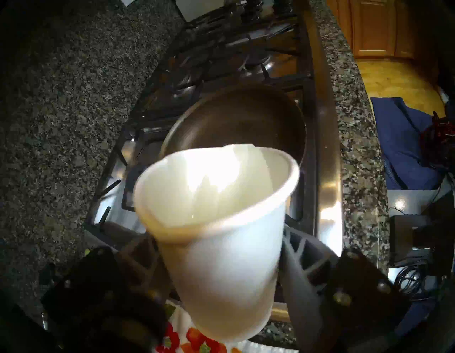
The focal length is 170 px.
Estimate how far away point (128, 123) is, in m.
0.46
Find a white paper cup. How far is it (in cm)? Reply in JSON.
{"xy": [221, 261], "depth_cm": 6.1}
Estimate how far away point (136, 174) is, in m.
0.36
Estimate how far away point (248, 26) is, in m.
0.43
